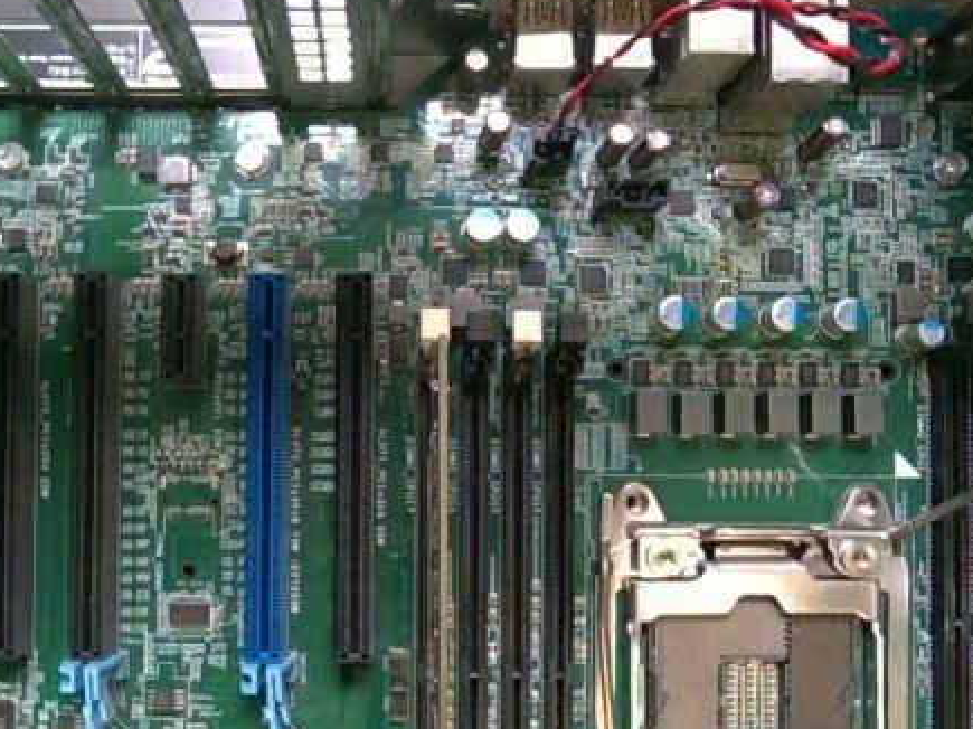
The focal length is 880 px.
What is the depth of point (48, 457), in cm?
21.2
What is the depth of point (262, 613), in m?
0.205
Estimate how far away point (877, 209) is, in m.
0.215
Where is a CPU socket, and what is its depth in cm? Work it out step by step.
Pixel: (754, 685)
Edge pixels: (596, 698), (909, 701)
Apparent size = √((909 − 596)² + (701 − 698)²) = 313 px
Actual size ≈ 7.8 cm
Distance from the camera = focal length × actual size ÷ apparent size = 880 × 7.8 ÷ 313 = 21.9 cm
